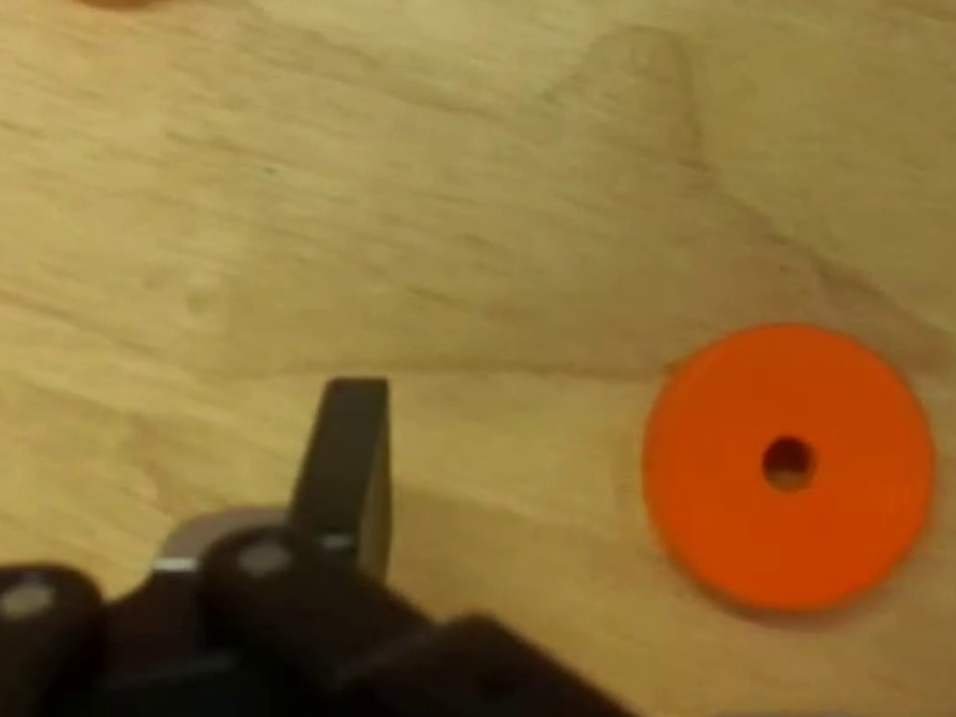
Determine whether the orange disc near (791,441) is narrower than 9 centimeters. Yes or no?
Yes
